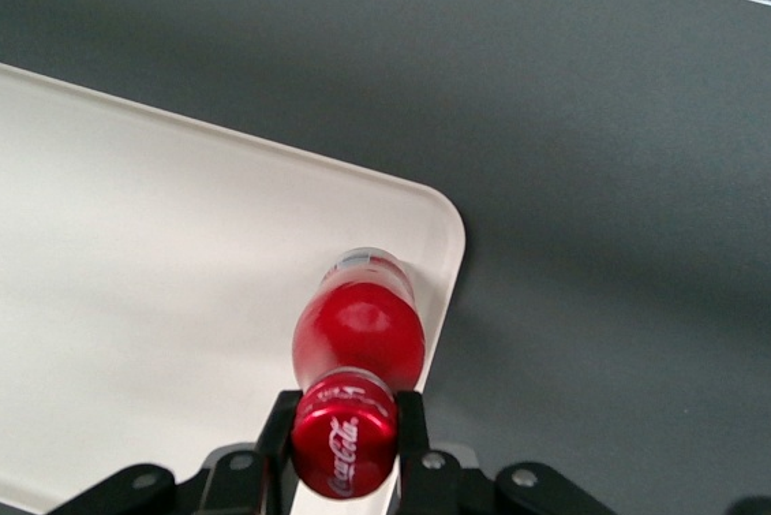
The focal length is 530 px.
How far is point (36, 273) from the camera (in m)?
0.343
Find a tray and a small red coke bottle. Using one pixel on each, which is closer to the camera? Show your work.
Tray: at (131, 253), depth: about 34.1 cm
Small red coke bottle: at (359, 335), depth: about 17.9 cm
Comparison: 17.9 < 34.1
Closer: small red coke bottle
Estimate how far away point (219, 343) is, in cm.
33.6
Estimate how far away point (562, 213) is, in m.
0.331
